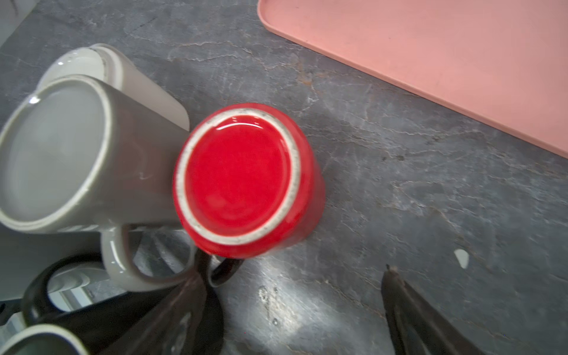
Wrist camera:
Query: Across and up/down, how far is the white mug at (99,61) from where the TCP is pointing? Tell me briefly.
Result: Move 145mm to the left and 89mm up.
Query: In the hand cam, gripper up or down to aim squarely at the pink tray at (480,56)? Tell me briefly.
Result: Camera frame says up.
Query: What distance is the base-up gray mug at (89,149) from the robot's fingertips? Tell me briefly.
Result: Close to 109mm.
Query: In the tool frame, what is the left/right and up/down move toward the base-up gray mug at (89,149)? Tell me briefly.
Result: It's 92mm to the left and 54mm up.
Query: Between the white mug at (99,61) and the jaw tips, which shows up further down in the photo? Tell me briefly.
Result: The jaw tips are further down in the photo.
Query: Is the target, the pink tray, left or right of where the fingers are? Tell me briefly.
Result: The pink tray? right.
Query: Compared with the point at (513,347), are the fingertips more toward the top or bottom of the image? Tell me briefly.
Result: The fingertips are nearer the top of the image than the point at (513,347).
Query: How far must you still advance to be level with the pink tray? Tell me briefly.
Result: Close to 138mm.
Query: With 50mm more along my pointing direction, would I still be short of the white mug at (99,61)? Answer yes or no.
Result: Yes.
